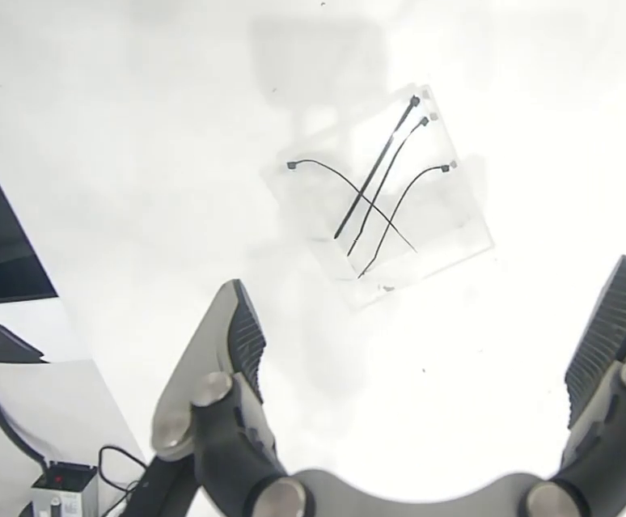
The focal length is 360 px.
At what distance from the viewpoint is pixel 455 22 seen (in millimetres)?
178

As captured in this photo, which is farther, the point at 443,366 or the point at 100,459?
the point at 100,459

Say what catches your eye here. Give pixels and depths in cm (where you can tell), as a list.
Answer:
- clear tray (425,268)
- table (598,59): 16.6 cm

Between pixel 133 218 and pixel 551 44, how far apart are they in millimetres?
265

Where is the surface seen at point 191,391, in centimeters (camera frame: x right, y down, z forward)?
(-2.6, 3.1, 9.6)

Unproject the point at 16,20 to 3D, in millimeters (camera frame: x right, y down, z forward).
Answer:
(-136, -116, 226)

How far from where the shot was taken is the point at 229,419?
3.27 inches

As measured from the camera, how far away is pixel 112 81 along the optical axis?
0.751 ft

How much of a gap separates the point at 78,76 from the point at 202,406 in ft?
0.695

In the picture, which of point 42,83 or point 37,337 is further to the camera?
point 37,337

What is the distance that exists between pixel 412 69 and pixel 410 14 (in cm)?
2.6

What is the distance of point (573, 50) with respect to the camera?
0.168 meters

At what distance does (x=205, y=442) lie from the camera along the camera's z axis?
0.271 ft

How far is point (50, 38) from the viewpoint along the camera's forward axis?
0.741 ft

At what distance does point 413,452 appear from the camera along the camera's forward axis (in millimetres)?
300

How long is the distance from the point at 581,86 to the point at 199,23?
0.210m

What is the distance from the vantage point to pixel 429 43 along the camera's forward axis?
185 mm

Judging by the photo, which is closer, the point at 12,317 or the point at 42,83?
the point at 42,83
